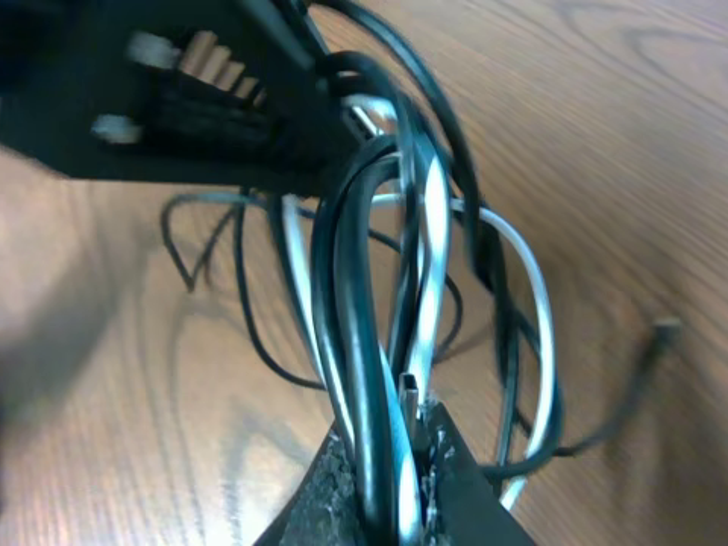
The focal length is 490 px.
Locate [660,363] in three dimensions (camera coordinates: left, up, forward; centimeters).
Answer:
(-17.1, -5.2, 27.4)

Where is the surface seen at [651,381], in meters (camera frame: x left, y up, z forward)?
(-0.163, -0.061, 0.270)

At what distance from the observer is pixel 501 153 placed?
39.7 centimetres

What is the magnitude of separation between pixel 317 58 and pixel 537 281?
23.5 centimetres

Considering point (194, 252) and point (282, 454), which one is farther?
point (194, 252)

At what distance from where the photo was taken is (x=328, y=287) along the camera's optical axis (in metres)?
0.09

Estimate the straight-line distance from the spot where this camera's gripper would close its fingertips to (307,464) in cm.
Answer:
21.3

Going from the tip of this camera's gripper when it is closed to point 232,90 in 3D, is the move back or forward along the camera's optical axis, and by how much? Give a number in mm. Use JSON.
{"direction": "forward", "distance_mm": 19}

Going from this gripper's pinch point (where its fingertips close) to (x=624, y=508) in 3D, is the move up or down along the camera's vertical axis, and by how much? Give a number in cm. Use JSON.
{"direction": "down", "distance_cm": 8.4}

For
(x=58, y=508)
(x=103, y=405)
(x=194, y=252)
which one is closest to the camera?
(x=58, y=508)

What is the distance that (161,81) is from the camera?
105 mm

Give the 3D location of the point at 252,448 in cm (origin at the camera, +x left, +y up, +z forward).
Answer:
(6.7, -10.7, 30.3)

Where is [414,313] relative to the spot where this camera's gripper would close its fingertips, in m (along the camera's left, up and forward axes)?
(-0.007, 0.026, 0.004)

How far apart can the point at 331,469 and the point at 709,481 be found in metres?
0.25

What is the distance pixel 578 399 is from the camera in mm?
274

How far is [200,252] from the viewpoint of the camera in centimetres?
40.9

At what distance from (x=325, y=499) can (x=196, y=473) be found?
27.1 centimetres

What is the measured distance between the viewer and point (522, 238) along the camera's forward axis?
0.34 meters

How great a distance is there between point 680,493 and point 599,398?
5.8cm

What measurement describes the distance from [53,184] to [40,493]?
32.2cm

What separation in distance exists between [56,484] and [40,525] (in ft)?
0.08

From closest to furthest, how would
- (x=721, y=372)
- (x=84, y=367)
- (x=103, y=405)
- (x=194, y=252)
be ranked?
(x=721, y=372) < (x=103, y=405) < (x=84, y=367) < (x=194, y=252)

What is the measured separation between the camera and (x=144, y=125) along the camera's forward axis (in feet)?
0.37

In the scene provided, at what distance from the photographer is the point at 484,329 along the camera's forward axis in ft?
1.02

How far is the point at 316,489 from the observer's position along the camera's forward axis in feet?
0.23

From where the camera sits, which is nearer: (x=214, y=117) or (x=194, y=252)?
(x=214, y=117)

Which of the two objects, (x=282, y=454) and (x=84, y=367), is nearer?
(x=282, y=454)
